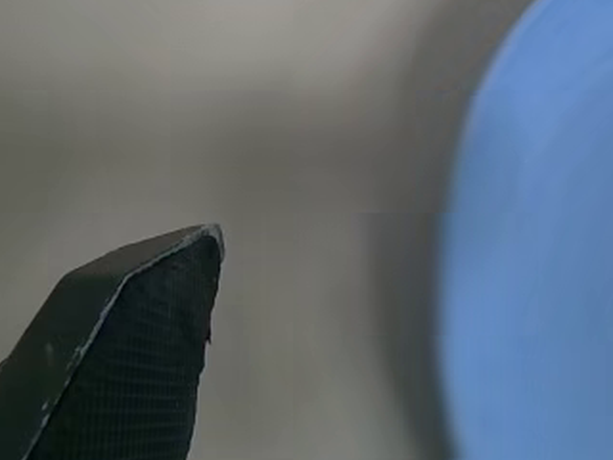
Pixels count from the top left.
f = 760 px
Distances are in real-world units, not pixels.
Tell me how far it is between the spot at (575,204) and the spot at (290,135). About 6.0 centimeters
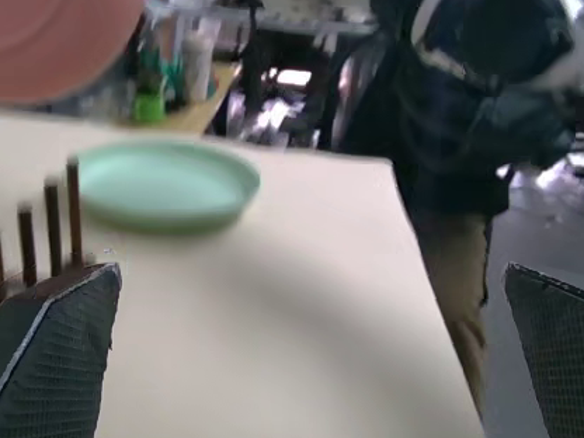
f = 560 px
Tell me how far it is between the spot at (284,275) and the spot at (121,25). About 22.1 centimeters
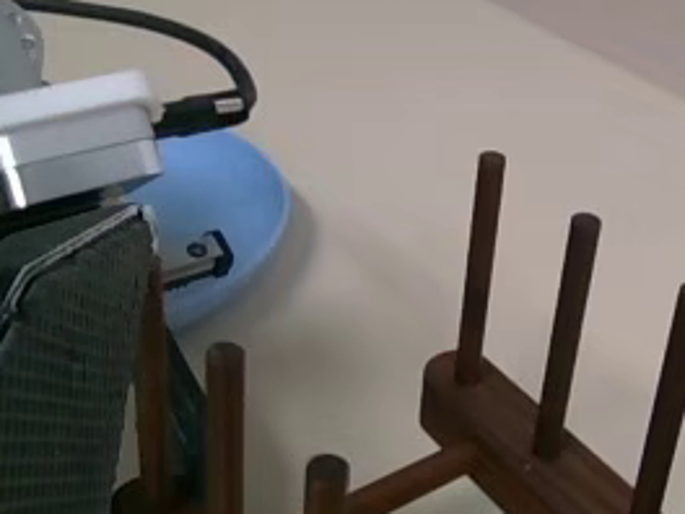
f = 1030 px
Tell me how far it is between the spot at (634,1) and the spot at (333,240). About 43.8 centimeters
